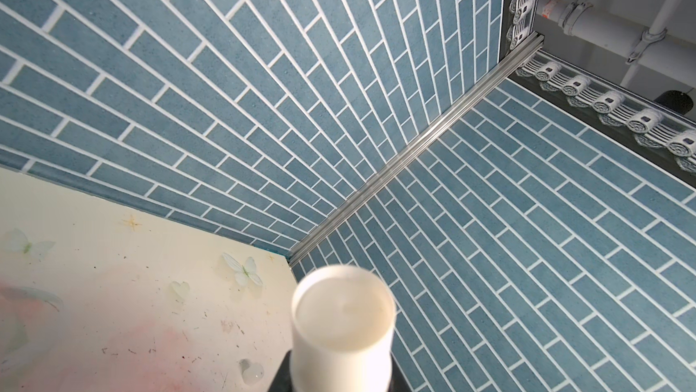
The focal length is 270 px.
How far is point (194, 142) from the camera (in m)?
0.501
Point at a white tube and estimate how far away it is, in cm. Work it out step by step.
Position in the image: (342, 300)
Edge pixels: (292, 344), (390, 346)
Size in pixels = sqrt((390 - 292)^2 + (346 - 344)^2) = 98 px
True size: about 2.1 cm
Distance = focal length * true size / size in pixels = 270 * 2.1 / 98 = 5.8 cm
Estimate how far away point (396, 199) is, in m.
0.826
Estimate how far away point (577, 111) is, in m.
0.682
